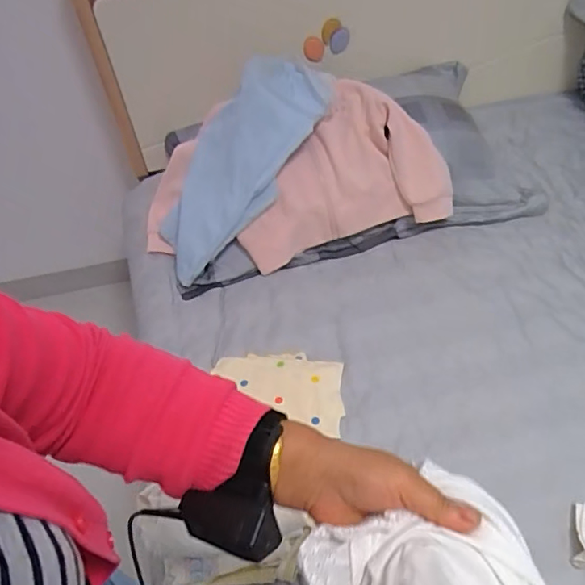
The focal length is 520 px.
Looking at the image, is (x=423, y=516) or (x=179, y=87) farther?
(x=179, y=87)

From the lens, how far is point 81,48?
1.15 metres

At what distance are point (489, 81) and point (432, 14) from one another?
0.28 metres

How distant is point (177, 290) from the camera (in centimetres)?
106.1

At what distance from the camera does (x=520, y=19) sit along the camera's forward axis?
1313mm

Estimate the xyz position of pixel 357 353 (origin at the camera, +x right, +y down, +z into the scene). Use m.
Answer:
(0.114, 0.109, 0.929)

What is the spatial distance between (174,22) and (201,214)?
40.2cm

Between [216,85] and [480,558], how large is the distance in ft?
3.54

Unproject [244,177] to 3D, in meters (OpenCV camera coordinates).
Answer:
(-0.090, -0.216, 0.993)

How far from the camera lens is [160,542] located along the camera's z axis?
0.69 m

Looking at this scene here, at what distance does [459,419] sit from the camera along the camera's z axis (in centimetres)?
83.7

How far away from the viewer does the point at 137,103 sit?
123.9 centimetres

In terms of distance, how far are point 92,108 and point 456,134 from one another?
814mm

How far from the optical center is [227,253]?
104.5 centimetres

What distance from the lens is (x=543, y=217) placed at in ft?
3.65

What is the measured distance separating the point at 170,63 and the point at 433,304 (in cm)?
76.7

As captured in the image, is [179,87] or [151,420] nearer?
[151,420]

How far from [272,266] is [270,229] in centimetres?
7.6

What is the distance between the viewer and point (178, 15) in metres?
1.07

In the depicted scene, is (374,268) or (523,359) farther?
(374,268)

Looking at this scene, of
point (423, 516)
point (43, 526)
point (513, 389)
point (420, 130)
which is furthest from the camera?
point (420, 130)

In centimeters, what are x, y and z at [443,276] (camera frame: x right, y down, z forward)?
(28.9, -3.1, 100.5)

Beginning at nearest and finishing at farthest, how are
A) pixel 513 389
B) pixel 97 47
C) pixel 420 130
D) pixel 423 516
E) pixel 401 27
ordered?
pixel 423 516, pixel 513 389, pixel 420 130, pixel 97 47, pixel 401 27
